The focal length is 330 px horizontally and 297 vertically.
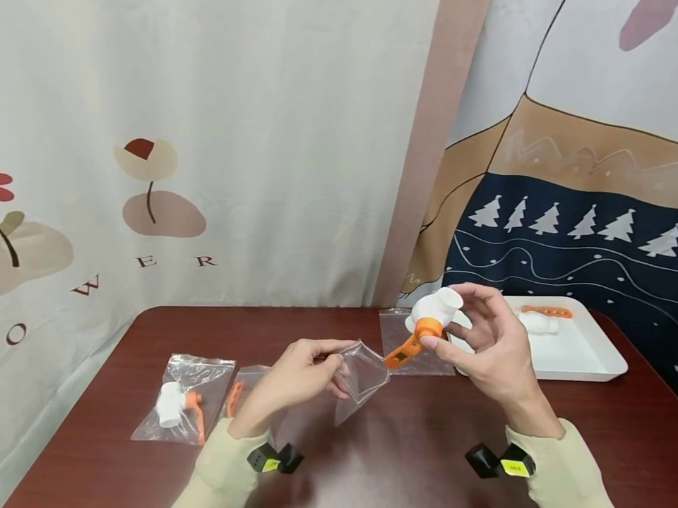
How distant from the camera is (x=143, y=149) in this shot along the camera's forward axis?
1.600 ft

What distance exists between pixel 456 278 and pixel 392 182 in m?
0.298

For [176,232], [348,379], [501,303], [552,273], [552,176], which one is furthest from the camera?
[552,273]

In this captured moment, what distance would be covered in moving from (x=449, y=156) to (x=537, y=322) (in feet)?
1.287

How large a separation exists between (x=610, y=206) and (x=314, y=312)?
0.576m

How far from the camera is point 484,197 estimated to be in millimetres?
554

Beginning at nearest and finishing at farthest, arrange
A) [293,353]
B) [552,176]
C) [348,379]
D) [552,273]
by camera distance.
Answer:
[293,353] → [348,379] → [552,176] → [552,273]

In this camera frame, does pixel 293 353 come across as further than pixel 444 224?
No

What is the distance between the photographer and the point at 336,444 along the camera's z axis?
1.663ft

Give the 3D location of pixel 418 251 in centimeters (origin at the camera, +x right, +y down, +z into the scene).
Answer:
(14.9, -0.4, 63.2)

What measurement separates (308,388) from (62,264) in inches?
18.44

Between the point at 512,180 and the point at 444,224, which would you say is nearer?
the point at 512,180

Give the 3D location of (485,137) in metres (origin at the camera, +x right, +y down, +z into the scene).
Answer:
(0.209, -0.184, 0.484)

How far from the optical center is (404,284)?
0.691m

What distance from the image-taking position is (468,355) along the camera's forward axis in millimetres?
328

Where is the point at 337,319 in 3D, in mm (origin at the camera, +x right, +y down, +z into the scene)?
(-5, 156, 719)

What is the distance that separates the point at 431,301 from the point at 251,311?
0.479 metres

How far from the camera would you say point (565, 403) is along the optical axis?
532mm

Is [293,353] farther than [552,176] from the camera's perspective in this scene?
No

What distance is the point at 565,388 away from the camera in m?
0.548

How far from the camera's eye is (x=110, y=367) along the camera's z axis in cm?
60.6

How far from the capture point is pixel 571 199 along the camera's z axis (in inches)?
22.08

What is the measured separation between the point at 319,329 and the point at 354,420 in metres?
0.209
